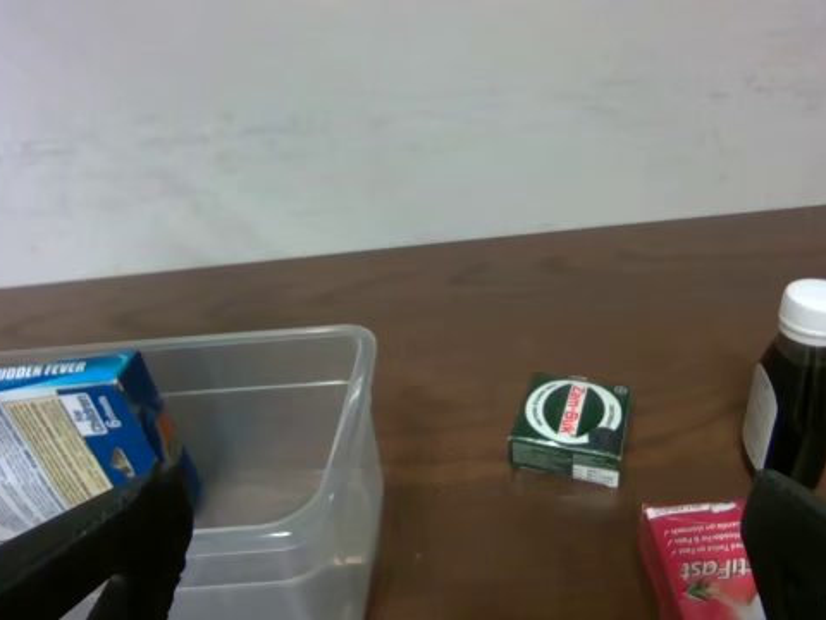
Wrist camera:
(1) in the image, relative to the small green box at [572, 421], is the white cap at [818, 312] left or right?
Solution: right
(2) Which way, up or down in the image, would the small green box at [572, 421] have to slide to end up at the white cap at [818, 312]?
Solution: up
